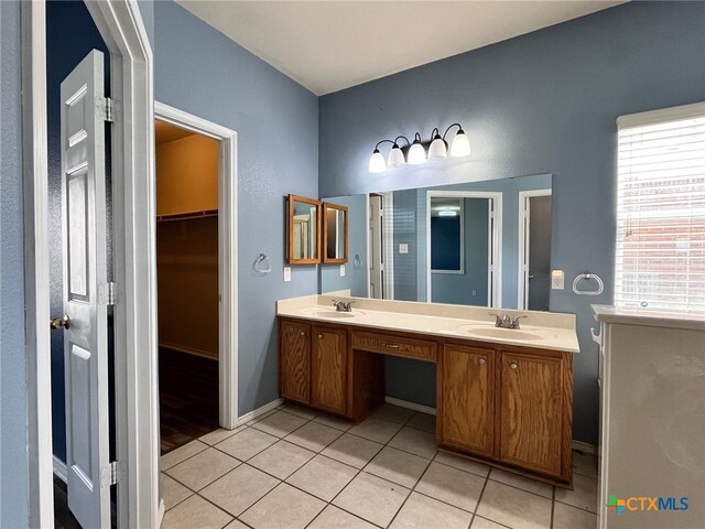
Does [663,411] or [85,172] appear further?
[85,172]

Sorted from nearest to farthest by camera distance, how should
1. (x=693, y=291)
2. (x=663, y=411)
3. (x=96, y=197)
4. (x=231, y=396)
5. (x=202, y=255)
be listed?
(x=663, y=411) → (x=96, y=197) → (x=693, y=291) → (x=231, y=396) → (x=202, y=255)

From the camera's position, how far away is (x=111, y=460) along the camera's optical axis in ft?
4.71

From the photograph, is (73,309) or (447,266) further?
(447,266)

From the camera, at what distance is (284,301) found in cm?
288

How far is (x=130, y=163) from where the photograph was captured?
1399 millimetres

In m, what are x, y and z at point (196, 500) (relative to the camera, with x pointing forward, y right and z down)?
(1.73, -0.80, 1.21)

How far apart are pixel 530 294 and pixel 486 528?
140cm

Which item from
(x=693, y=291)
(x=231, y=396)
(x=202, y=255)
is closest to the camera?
(x=693, y=291)

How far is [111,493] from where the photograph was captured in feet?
4.92

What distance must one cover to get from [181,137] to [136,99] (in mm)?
3007

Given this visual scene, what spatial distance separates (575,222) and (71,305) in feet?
9.21

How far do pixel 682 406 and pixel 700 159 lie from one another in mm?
1524

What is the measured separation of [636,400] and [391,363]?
6.28ft

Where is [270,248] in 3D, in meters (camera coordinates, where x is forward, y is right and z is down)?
(2.75, -0.67, -0.13)

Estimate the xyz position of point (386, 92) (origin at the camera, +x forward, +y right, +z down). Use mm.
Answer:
(2857, 284, -1455)

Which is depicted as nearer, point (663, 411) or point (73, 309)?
point (663, 411)

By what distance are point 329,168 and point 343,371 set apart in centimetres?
184

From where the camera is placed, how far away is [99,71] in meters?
1.33

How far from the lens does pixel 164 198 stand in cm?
437

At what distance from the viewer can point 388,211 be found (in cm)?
289

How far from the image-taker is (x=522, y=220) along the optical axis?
2352mm

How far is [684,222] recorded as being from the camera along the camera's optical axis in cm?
186
